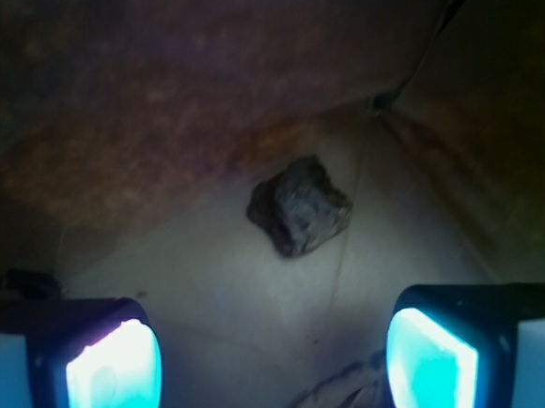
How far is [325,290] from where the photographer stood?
13.1cm

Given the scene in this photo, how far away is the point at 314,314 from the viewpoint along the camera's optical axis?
12.8cm

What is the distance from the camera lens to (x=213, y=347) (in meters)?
0.121

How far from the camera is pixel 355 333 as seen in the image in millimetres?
126

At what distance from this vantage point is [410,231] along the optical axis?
140 mm

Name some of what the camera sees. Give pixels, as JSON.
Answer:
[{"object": "rock", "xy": [301, 206]}]

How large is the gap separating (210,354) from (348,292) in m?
0.062

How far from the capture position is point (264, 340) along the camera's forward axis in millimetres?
124

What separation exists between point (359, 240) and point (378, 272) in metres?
0.016

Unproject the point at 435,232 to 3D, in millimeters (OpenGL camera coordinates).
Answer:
(73, -13, -140)

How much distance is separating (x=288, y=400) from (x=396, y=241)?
0.080 metres

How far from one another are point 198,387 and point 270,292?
0.154 feet

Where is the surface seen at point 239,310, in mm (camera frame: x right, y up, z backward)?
(-14, -44, -126)

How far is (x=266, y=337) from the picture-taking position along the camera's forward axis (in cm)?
12.4

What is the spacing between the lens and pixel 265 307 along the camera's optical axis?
0.128 meters
